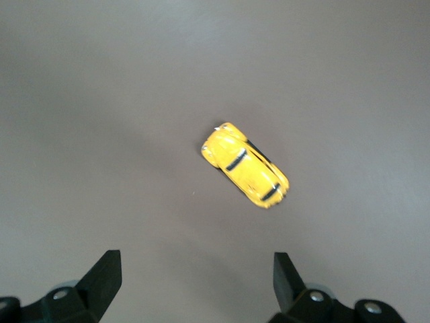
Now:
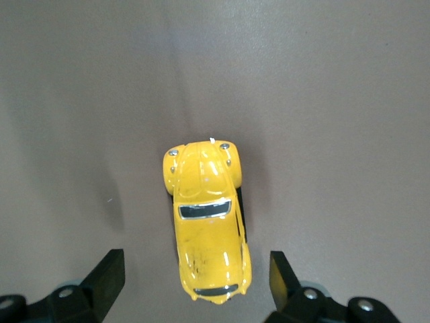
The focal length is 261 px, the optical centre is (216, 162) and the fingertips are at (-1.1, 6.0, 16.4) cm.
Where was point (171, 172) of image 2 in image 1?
[210, 157]
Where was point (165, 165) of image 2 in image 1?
[205, 156]
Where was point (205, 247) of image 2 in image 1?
[248, 175]
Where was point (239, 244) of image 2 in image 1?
[265, 164]
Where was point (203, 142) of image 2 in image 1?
[214, 132]
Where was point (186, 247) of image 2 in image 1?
[242, 182]
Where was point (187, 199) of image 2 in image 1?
[226, 162]
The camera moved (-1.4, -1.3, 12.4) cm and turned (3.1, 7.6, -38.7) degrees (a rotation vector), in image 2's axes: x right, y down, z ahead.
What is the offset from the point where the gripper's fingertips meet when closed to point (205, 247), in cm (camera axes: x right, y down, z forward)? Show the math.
In image 1: (248, 175)
Lens distortion: small
Corrected for the turn = (248, 175) rotated by (-3.1, -7.6, 38.7) degrees = (196, 194)
Parallax in y = 194 - 247 = -53 px
Pixels from centre = 194 - 162 = 32 px
Depth = (focal length × move down - pixels from centre × move ahead) / parallax = (261 × (-1.3) - 32 × 12.4) / (-53) = (-339.3 - 396.8) / (-53) = -736.1 / (-53) = 13.9 cm
Right of the camera = (x - centre x) × depth / focal length = (205 - 216) × 13.9 / 261 = -0.6 cm
Down from the camera = (y - centre y) × depth / focal length = (247 - 162) × 13.9 / 261 = 4.5 cm
From the fingertips = (right, down, depth) - fingertips = (-0.6, 4.5, 13.9) - (-1.1, 6.0, 16.4) = (0.5, -1.5, -2.5) cm
Between the fingers? maybe
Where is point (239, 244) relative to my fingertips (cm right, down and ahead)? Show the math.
In image 1: (265, 164)
Lens distortion: small
Corrected for the turn = (265, 164) rotated by (-3.1, -7.6, 38.7) degrees = (216, 196)
Parallax in y = 196 - 244 = -48 px
Pixels from centre = 196 - 162 = 34 px
Depth = (focal length × move down - pixels from centre × move ahead) / parallax = (261 × (-1.3) - 34 × 12.4) / (-48) = (-339.3 - 421.6) / (-48) = -760.9 / (-48) = 15.9 cm
Right of the camera = (x - centre x) × depth / focal length = (239 - 216) × 15.9 / 261 = 1.4 cm
Down from the camera = (y - centre y) × depth / focal length = (244 - 162) × 15.9 / 261 = 5.0 cm
From the fingertips = (right, down, depth) - fingertips = (1.4, 5.0, 15.9) - (-1.1, 6.0, 16.4) = (2.5, -1.0, -0.5) cm
Between the fingers? maybe
